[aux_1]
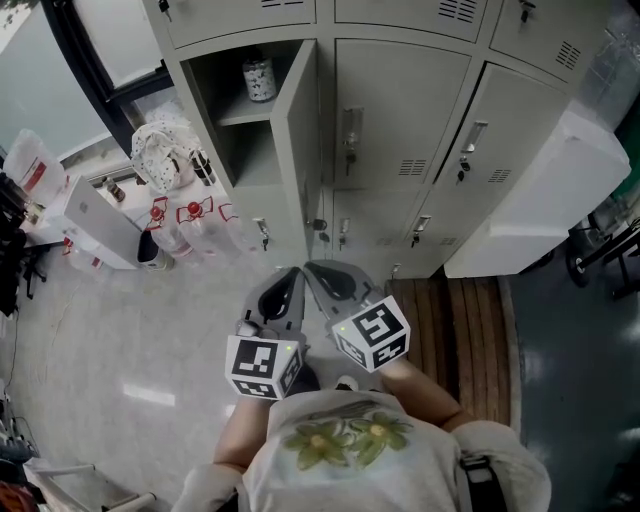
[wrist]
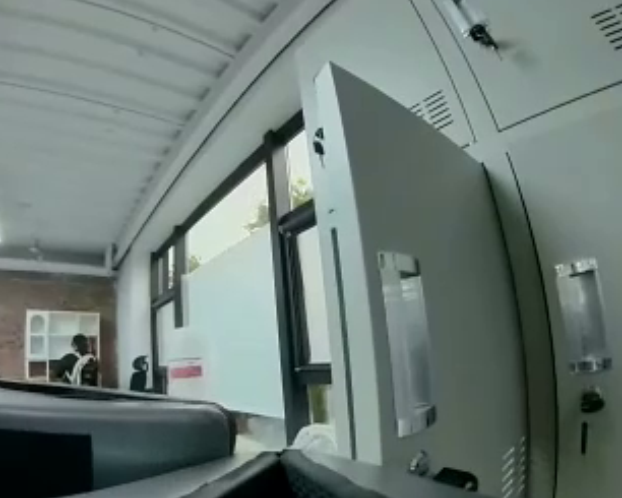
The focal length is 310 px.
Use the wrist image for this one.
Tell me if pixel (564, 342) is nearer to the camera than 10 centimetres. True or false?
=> False
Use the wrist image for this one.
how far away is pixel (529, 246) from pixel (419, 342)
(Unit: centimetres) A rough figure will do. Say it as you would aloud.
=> Twenty-three centimetres
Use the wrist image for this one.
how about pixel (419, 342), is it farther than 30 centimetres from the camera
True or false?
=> False
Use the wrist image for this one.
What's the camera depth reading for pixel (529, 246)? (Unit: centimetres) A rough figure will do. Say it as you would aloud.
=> Thirty-one centimetres
